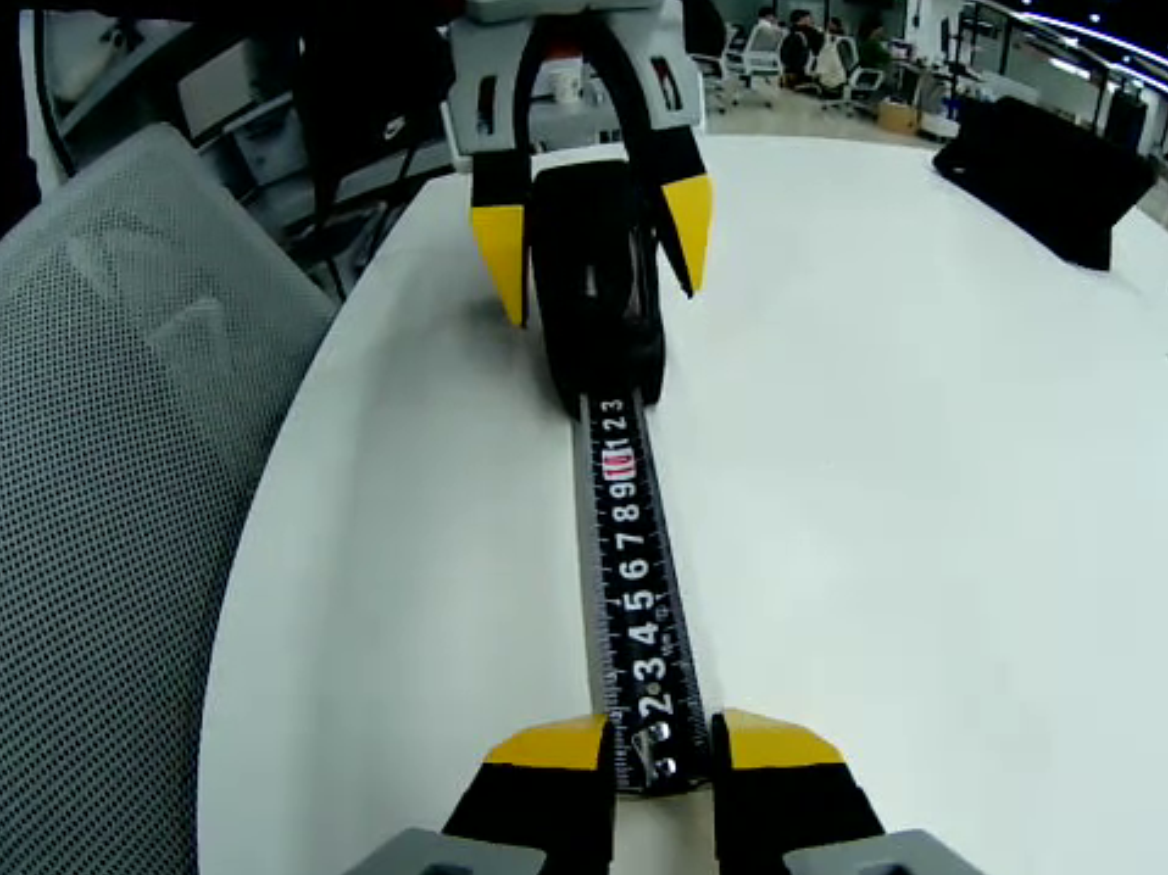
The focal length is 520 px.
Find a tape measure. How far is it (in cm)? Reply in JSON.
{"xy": [654, 705], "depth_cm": 12.0}
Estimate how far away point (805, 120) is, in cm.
340.1
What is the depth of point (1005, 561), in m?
0.149
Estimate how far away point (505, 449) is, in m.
0.194
